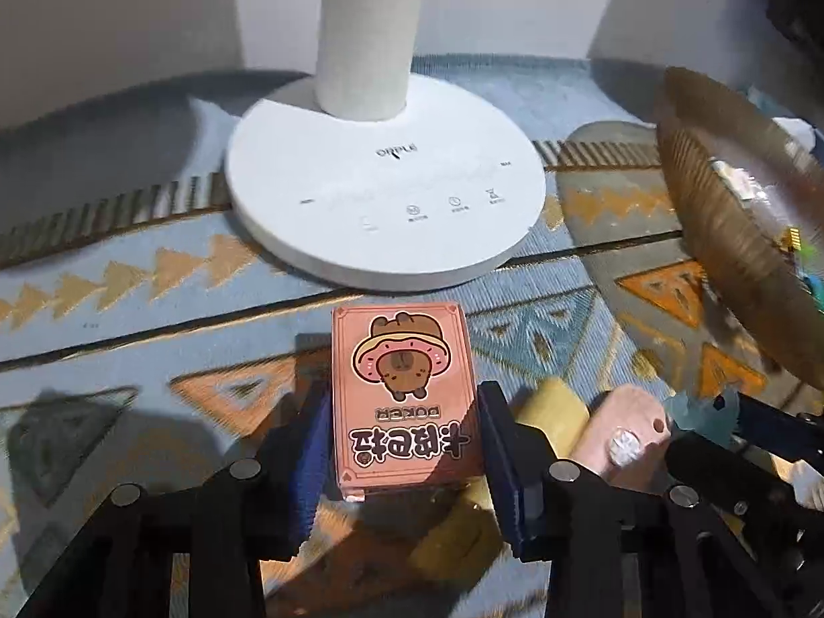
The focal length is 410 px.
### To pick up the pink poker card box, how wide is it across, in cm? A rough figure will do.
about 4 cm

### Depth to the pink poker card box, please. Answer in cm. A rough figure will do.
about 11 cm

